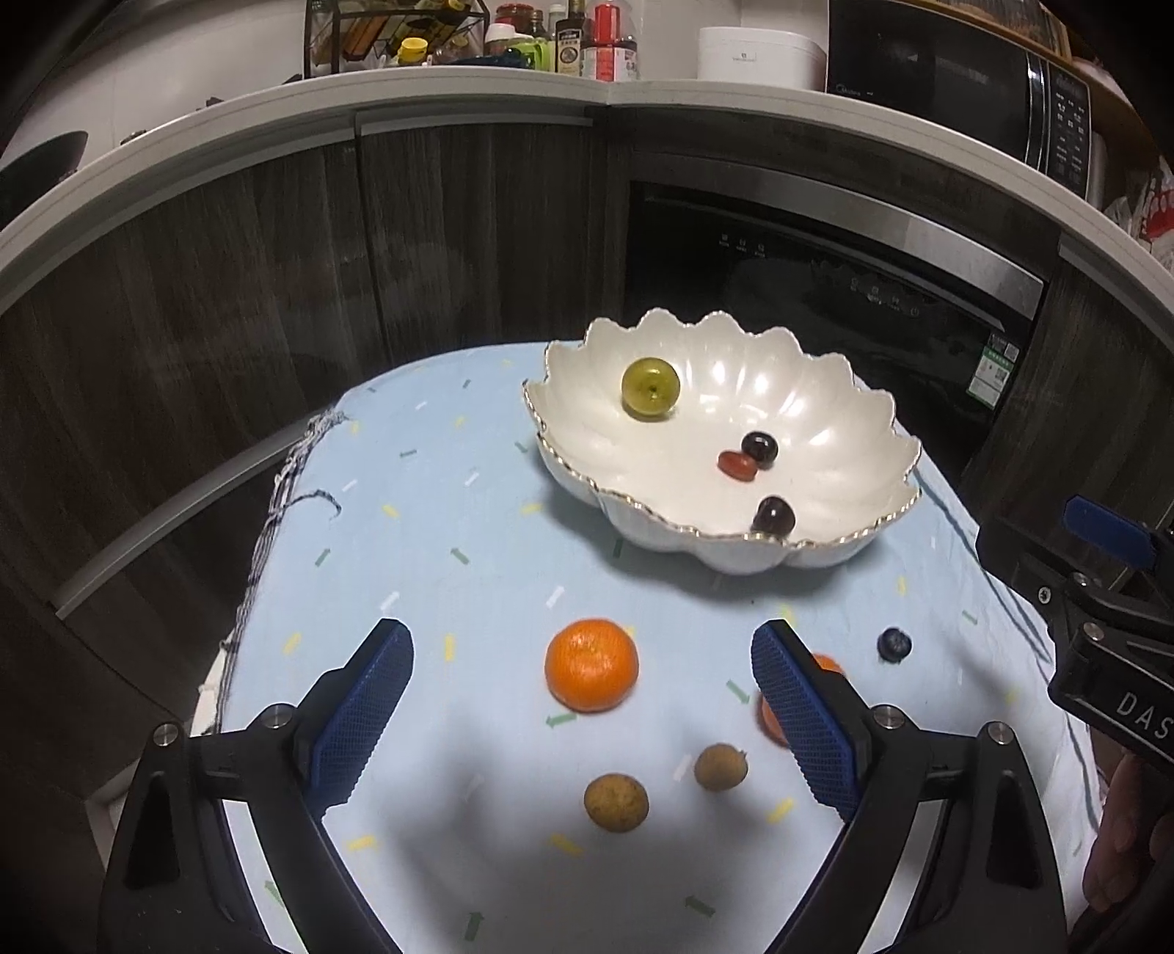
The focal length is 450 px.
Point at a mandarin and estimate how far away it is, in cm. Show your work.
Pixel: (593, 664)
Edges: (544, 666), (638, 666)
Size in the image = 638 - 544 = 94 px
True size ≈ 4.3 cm
Depth = focal length × true size / size in the image = 450 × 4.3 / 94 = 20.6 cm
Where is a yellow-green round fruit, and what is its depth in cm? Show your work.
Pixel: (650, 389)
Edges: (651, 357), (651, 417)
Size in the image = 417 - 357 = 60 px
True size ≈ 4.9 cm
Depth = focal length × true size / size in the image = 450 × 4.9 / 60 = 36.8 cm
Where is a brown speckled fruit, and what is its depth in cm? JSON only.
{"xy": [613, 800], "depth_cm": 15.3}
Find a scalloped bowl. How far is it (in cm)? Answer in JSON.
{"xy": [841, 468], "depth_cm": 31.4}
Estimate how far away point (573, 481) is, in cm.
24.4
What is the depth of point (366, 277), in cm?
43.1
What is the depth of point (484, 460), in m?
0.34
